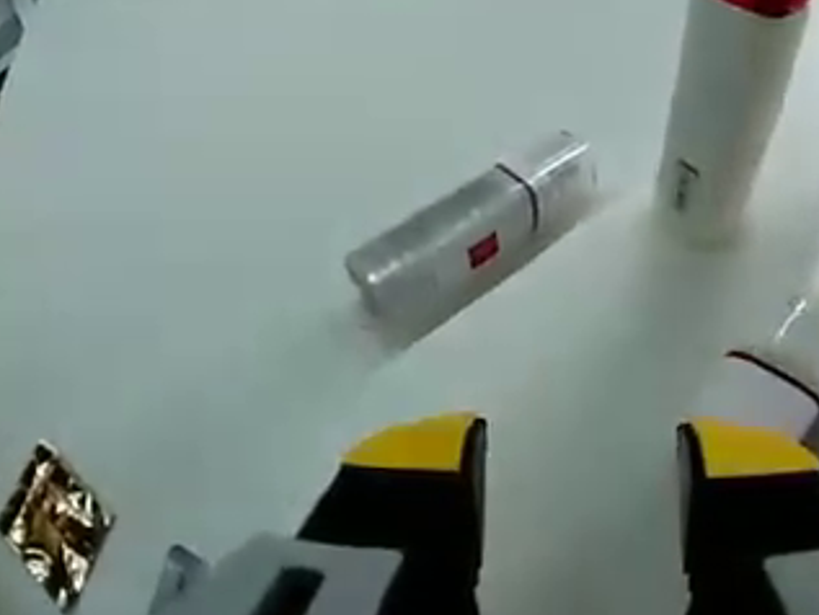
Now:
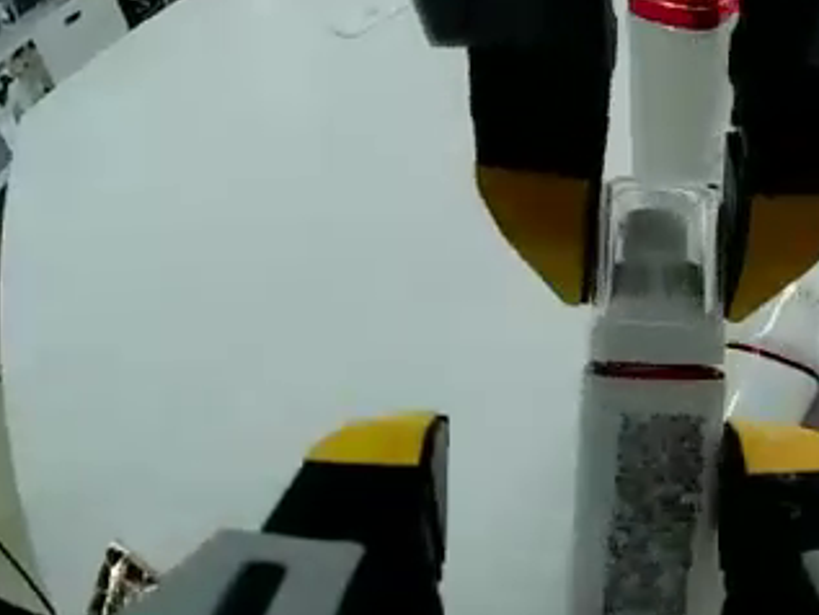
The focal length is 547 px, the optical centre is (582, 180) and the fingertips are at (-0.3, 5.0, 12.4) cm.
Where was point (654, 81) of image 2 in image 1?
[710, 60]
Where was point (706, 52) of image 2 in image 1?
[770, 42]
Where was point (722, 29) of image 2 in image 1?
[788, 21]
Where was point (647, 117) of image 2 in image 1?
[696, 97]
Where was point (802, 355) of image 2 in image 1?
[807, 377]
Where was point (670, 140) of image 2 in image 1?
[716, 127]
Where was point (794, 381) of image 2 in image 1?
[795, 401]
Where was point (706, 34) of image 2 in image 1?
[773, 23]
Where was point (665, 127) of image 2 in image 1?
[713, 112]
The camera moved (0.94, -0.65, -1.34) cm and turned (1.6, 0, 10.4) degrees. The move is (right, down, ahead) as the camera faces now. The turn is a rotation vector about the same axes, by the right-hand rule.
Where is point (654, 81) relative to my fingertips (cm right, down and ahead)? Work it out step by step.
Same point in image 1: (710, 60)
Lens distortion: small
Corrected for the turn = (710, 60) rotated by (-1.6, 0, -10.4) degrees = (687, 55)
Shift in x = 687 - 654 = 33 px
Pixels from centre = 687 - 582 = 105 px
Depth = (focal length · move right - pixels from centre · move ahead) / shift = (547 · 0.94 - 105 · (-1.34)) / 33 = (514.18 - (-140.7)) / 33 = 654.88 / 33 = 19.8 cm
Right of the camera = (x - centre x) · depth / focal length = (654 - 582) · 19.8 / 547 = 2.6 cm
Down from the camera = (y - centre y) · depth / focal length = (81 - 180) · 19.8 / 547 = -3.6 cm
Offset = (right, down, depth) - fingertips = (2.6, -3.6, 19.8) - (-0.3, 5.0, 12.4) = (2.9, -8.6, 7.4) cm
Would the fingertips close on that exact spot? no
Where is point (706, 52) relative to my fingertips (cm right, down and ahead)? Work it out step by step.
Same point in image 1: (770, 42)
Lens distortion: too large to triangulate
Estimated depth ≈ 19.2 cm
Right of the camera ≈ 4.5 cm
Down from the camera ≈ -4.6 cm
Offset = (right, down, depth) - fingertips = (4.5, -4.6, 19.2) - (-0.3, 5.0, 12.4) = (4.8, -9.6, 6.8) cm
Would the fingertips close on that exact spot? no
